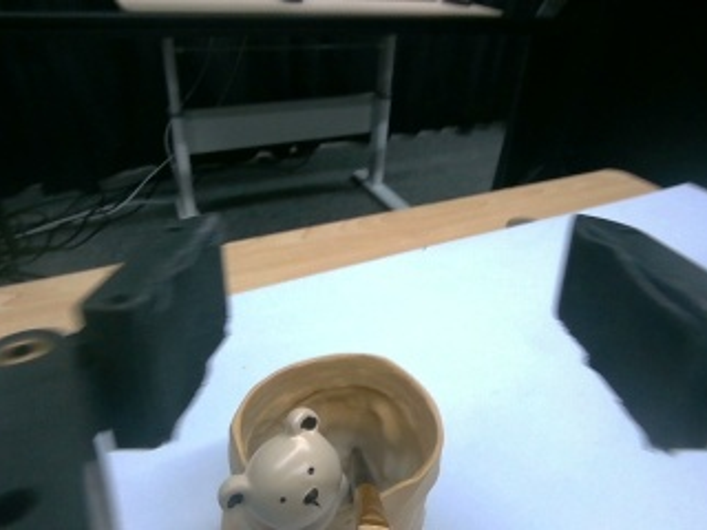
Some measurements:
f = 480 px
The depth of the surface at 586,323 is 9.4 centimeters.
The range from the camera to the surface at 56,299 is 36.5 centimeters.
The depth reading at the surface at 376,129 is 183.7 centimeters.
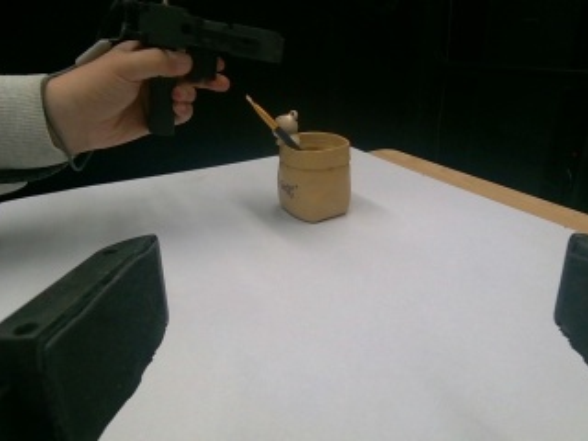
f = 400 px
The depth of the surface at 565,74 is 101.8 centimeters.
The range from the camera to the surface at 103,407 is 6.8 centimeters.
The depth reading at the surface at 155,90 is 37.1 centimeters.
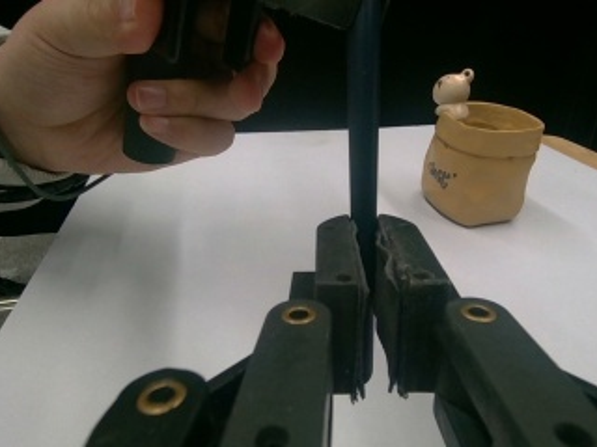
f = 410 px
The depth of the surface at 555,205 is 33.2 centimeters.
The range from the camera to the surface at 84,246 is 27.9 centimeters.
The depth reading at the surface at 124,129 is 21.4 centimeters.
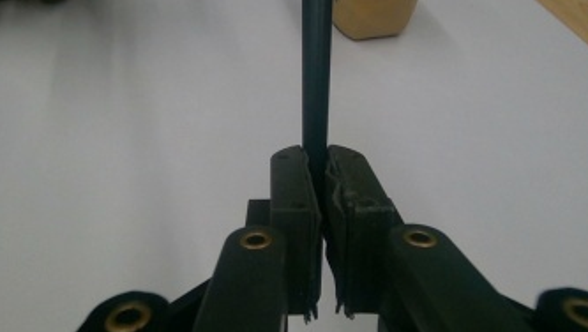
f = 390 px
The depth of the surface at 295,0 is 34.3 centimeters.
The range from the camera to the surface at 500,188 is 23.9 centimeters.
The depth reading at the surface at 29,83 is 25.5 centimeters.
